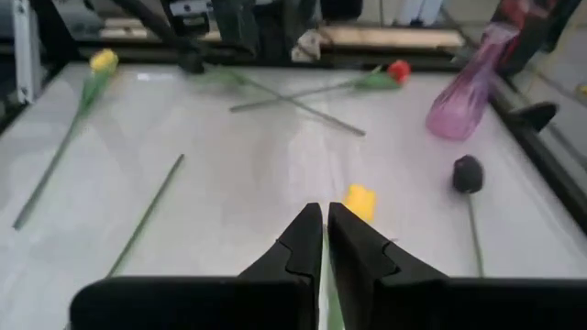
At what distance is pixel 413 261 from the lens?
0.210ft

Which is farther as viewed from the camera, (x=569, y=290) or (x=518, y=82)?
(x=518, y=82)

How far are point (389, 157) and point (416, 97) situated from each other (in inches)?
6.32

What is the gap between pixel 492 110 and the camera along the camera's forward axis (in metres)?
0.478

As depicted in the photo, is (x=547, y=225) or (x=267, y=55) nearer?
(x=547, y=225)

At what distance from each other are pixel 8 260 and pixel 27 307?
0.195ft

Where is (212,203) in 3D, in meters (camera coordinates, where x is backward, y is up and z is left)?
(-0.337, -0.041, 0.098)

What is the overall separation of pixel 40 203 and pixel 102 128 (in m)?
0.128

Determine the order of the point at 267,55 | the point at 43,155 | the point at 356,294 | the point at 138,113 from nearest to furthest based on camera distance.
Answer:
the point at 356,294 < the point at 43,155 < the point at 138,113 < the point at 267,55

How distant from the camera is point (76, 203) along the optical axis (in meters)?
0.330

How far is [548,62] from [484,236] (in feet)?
9.320

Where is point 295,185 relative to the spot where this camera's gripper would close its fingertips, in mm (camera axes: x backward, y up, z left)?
(-250, -4, 13)

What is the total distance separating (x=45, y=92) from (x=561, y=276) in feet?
2.370

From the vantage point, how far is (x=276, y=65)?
531mm

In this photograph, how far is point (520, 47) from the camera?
203.4cm

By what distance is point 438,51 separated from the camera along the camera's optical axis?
22.28 inches

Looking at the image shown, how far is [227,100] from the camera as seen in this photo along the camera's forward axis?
46.6cm

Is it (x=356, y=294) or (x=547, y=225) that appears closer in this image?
(x=356, y=294)

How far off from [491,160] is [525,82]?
2.276 metres

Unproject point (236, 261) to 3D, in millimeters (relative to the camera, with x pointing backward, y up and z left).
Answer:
(-292, -94, 61)

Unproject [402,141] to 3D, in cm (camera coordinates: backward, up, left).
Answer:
(-42.0, 3.6, -14.8)

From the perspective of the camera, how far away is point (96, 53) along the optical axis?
520 millimetres

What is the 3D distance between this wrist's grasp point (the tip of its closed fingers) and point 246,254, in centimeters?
21.0

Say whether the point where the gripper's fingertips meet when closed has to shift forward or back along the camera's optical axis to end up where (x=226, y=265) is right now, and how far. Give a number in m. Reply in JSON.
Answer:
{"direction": "forward", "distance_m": 0.180}

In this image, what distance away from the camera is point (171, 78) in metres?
0.500

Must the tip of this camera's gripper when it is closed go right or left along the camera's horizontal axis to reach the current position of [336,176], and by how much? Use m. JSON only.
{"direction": "right", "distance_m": 0.037}

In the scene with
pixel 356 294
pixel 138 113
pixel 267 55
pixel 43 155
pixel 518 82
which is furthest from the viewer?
pixel 518 82
